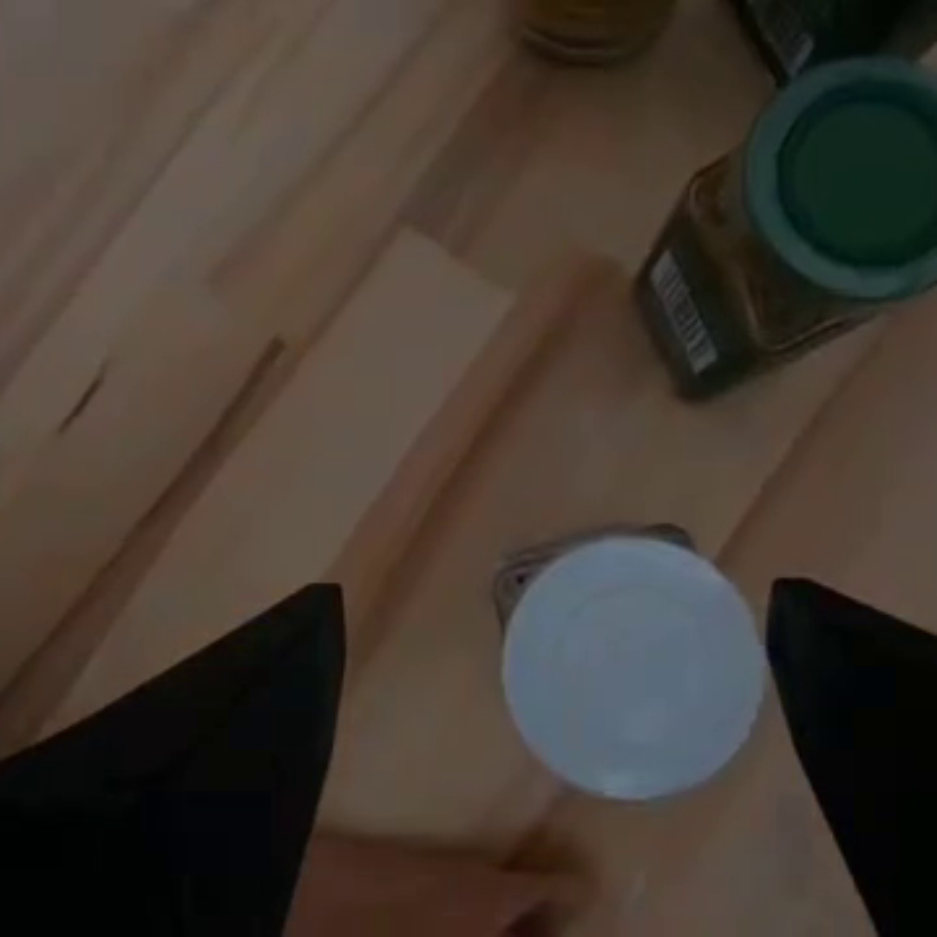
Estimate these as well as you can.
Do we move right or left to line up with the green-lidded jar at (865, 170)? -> right
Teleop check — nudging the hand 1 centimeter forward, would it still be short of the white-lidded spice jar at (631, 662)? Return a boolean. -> True
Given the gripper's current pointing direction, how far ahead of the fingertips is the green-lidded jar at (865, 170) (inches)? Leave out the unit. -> 2.5
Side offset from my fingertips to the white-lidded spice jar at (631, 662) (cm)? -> 1.4 to the right
